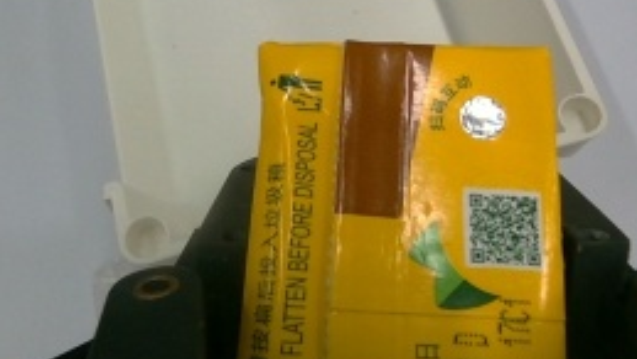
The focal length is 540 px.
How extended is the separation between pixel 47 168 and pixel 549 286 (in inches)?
11.70

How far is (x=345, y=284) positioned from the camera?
0.239 ft

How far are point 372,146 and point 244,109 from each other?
23.2 centimetres

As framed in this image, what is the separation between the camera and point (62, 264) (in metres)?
0.288

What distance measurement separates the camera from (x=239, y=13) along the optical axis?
0.321 meters

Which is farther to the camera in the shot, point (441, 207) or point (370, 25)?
point (370, 25)

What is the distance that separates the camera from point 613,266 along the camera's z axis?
0.073 meters

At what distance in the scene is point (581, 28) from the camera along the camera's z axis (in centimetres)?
29.8

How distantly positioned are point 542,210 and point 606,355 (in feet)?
0.079

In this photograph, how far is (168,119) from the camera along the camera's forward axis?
30.4cm

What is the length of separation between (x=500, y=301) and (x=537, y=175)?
19 mm

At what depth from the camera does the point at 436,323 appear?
0.232ft

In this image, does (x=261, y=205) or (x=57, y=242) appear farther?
(x=57, y=242)

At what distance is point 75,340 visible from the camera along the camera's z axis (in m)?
0.275

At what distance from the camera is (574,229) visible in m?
0.076

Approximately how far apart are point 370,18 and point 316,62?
24.3cm

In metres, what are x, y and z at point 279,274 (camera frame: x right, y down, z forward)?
(-0.005, 0.013, 0.076)

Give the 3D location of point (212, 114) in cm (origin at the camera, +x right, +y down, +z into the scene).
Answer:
(-5.8, -3.6, 30.2)

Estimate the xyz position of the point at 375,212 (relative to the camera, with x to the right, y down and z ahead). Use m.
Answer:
(0.008, 0.005, 0.075)

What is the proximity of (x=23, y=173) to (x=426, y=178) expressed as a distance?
0.292 metres
